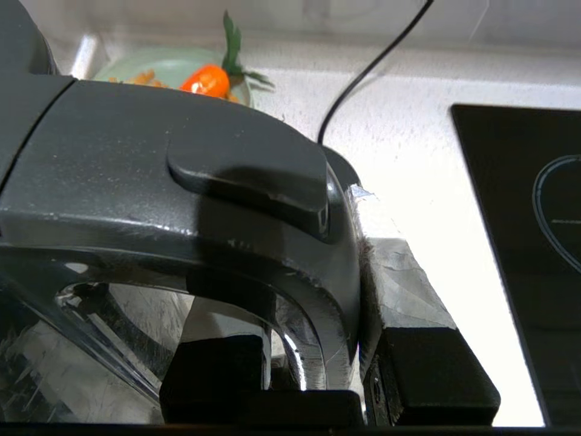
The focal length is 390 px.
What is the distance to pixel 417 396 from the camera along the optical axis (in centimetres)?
6.7

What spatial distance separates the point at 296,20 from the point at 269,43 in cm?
4.8

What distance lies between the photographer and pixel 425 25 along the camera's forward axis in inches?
20.29

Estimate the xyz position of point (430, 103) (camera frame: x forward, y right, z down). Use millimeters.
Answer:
(557, 193, -159)

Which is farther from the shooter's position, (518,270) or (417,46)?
(417,46)

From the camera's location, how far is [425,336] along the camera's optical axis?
77 mm

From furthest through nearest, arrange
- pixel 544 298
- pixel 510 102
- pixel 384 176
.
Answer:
1. pixel 510 102
2. pixel 384 176
3. pixel 544 298

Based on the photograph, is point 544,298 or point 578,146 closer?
point 544,298

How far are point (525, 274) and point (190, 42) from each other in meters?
0.492

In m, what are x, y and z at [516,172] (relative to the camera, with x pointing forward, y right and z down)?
(0.498, 0.278, -0.056)

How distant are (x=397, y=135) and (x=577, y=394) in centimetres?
33.1

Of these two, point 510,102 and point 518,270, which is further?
point 510,102

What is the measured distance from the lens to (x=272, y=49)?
21.04 inches

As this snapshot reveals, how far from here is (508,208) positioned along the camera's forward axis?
1.534ft

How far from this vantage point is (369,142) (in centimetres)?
50.9

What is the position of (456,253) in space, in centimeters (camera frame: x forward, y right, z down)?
(43.4, 17.9, 3.8)

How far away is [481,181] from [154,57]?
1.484 feet

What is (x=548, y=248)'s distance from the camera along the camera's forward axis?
0.443 meters

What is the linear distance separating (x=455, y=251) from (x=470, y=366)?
391mm

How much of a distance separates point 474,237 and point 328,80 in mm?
284

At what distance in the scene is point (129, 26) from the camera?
1.636 feet

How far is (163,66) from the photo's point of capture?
523 mm

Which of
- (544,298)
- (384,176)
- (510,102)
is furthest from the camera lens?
(510,102)
